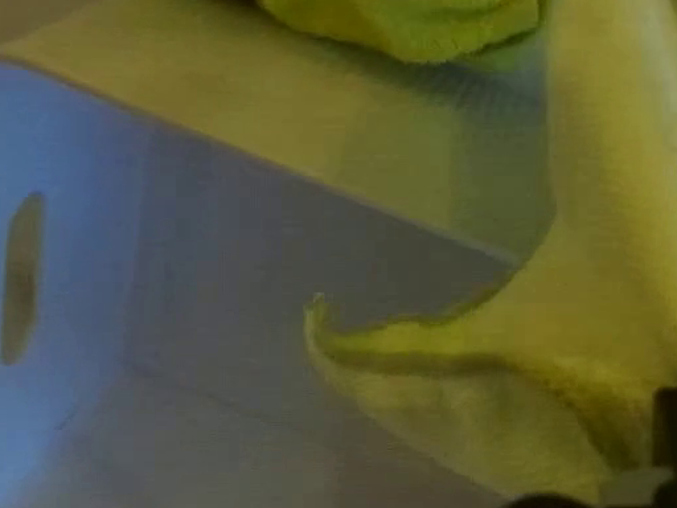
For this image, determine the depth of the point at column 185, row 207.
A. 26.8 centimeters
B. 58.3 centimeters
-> B. 58.3 centimeters
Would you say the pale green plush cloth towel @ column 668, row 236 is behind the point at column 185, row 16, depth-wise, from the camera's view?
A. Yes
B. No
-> B. No
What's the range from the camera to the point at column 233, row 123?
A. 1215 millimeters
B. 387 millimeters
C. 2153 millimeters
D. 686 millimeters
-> B. 387 millimeters
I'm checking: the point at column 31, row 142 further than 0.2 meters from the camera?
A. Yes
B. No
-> A. Yes
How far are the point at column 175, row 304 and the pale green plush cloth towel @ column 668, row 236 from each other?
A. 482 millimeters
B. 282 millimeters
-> A. 482 millimeters
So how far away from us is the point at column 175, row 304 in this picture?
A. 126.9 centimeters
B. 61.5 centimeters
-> B. 61.5 centimeters
